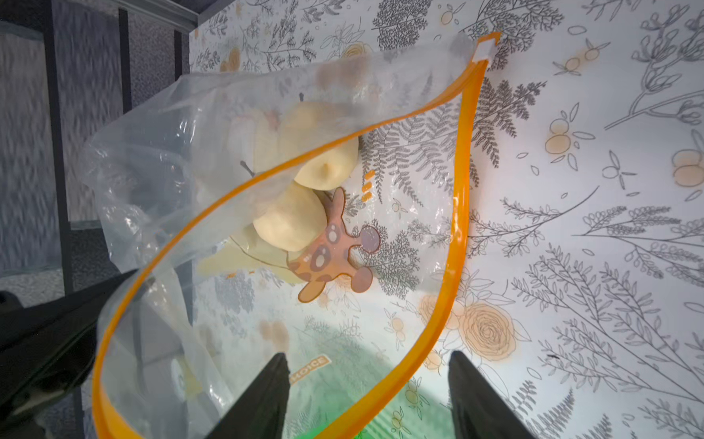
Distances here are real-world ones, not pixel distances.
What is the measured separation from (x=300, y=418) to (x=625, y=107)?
0.434 meters

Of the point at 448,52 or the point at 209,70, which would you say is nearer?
the point at 448,52

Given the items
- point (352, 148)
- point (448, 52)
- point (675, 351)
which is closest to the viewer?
point (675, 351)

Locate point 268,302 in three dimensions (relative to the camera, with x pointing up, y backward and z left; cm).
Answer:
(-11.4, -39.8, 12.0)

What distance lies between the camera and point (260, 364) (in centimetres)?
42.2

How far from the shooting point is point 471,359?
0.204m

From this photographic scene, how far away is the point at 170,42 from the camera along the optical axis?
0.564m

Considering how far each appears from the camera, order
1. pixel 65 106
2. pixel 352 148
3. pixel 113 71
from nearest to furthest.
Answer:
pixel 352 148
pixel 65 106
pixel 113 71

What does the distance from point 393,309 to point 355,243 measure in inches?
2.81

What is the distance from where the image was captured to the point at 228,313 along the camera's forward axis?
0.491 meters

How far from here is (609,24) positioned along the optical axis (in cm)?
14.1

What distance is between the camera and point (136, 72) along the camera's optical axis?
1.751 ft

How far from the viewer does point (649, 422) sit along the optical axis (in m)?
0.141

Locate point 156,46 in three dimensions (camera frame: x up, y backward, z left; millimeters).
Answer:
(325, -548, 391)

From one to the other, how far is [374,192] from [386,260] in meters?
0.062

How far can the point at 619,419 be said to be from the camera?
0.489 ft

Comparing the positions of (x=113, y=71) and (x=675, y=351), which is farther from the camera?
(x=113, y=71)

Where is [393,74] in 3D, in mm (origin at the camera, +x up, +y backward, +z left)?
(122, -236, -38)

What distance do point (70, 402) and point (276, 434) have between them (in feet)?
2.435

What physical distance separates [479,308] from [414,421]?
124mm

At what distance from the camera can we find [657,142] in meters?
0.132
